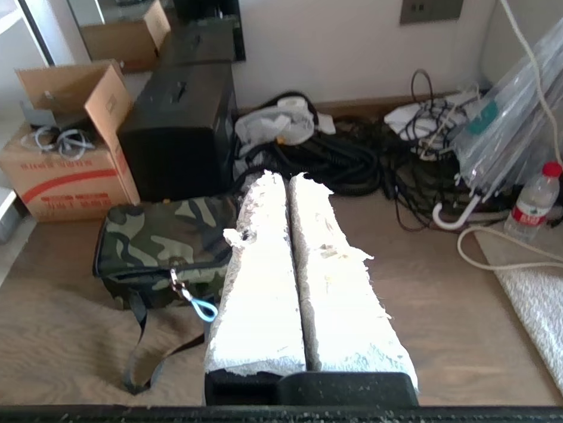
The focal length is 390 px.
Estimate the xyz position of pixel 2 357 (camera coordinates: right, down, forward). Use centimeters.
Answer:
(-61.2, 32.0, 79.2)

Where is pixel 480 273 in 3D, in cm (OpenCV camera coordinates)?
(44.9, 14.1, 90.1)

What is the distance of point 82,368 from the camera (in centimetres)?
77.0

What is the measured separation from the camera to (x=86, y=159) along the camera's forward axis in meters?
0.930

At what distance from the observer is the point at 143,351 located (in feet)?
2.604

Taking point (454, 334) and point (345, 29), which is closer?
point (454, 334)

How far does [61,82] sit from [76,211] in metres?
0.370

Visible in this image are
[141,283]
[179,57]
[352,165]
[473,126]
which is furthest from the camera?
[179,57]

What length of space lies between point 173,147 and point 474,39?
98.9 centimetres

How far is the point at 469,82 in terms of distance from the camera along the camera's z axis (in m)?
1.341

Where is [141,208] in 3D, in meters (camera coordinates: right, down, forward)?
(-0.320, -0.006, 0.853)

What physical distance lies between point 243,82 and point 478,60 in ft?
2.516

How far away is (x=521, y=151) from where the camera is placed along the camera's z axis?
83.0cm

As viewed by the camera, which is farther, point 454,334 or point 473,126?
point 473,126

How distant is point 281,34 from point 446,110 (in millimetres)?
564

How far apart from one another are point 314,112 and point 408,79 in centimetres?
33.3

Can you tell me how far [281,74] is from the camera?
4.220 ft

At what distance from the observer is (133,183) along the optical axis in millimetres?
1070

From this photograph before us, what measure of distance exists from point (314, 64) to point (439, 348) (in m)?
0.920

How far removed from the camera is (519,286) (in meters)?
0.867

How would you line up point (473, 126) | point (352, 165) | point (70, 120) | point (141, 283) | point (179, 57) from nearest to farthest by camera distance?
point (141, 283)
point (473, 126)
point (70, 120)
point (352, 165)
point (179, 57)

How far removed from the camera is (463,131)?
917mm

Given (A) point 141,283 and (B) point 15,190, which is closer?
(A) point 141,283
